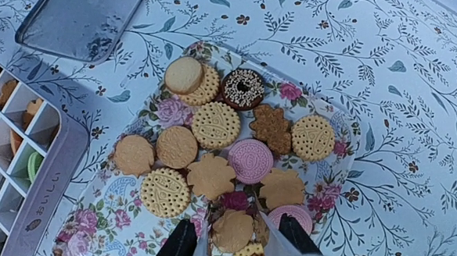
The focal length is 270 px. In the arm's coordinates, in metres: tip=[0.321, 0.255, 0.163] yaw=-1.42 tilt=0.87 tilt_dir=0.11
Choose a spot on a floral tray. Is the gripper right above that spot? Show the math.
Floral tray: at (110, 237)
Spot straight below the gripper: (231, 218)
Gap right in the picture ≈ -0.118 m
Gap up in the picture ≈ -0.027 m
Picture right, in the arm's axes = (cos(yaw), sin(yaw)) = (cos(-1.42), sin(-1.42)) = (0.150, -0.989)
Picture up, in the arm's axes = (-sin(yaw), cos(yaw)) = (0.989, 0.150)
Move = gap right × picture right + gap up × picture up = -0.118 × (0.150, -0.989) + (-0.027) × (0.989, 0.150) = (-0.044, 0.113) m
Goal = tip + move = (0.321, 0.255) + (-0.044, 0.113) = (0.277, 0.368) m
Length of the move = √((-0.044)² + 0.113²) = 0.121 m
Lined up (within 0.02 m)? 0.121 ≥ 0.02, so no
